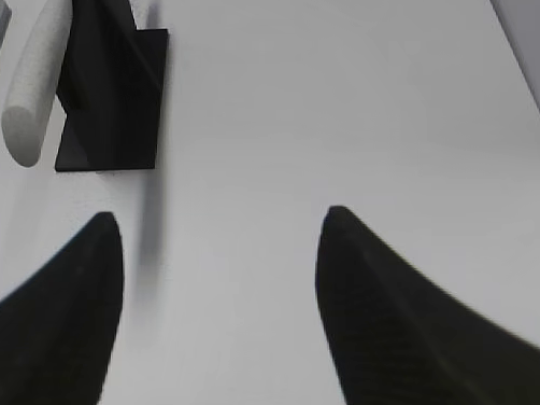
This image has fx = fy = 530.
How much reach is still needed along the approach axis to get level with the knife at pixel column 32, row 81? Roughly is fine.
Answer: 16 cm more.
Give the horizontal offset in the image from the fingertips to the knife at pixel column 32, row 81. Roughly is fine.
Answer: Should be 9 cm left.
